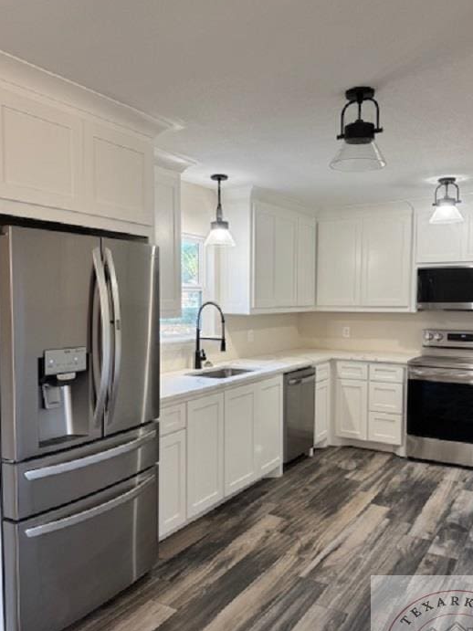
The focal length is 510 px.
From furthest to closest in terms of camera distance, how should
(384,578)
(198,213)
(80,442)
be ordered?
(198,213), (384,578), (80,442)

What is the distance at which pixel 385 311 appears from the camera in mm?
5071

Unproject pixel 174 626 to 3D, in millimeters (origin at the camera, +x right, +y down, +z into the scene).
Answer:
(-278, 1405, 2264)

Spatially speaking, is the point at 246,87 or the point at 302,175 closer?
the point at 246,87

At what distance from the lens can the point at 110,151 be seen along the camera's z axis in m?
2.50

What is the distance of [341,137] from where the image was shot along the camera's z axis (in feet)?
7.32

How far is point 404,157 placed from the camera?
332 cm

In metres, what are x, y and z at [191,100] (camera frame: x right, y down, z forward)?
(-0.21, -0.99, 2.41)

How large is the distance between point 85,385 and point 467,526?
2.60 metres

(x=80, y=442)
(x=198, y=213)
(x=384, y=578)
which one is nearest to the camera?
(x=80, y=442)

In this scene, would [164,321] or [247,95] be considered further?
[164,321]

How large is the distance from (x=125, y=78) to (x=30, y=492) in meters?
1.73

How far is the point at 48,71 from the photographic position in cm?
209

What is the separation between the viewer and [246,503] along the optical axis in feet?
11.9

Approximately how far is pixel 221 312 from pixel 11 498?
8.02 ft

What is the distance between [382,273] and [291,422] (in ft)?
5.79

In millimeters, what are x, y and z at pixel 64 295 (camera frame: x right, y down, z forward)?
(-713, -82, 2147)

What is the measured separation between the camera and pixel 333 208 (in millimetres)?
5191

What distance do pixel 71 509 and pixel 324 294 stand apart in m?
3.68

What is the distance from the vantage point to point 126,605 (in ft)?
7.96

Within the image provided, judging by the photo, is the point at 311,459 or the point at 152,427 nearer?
the point at 152,427

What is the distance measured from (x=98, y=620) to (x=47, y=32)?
7.95ft

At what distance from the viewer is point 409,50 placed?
1.90 metres
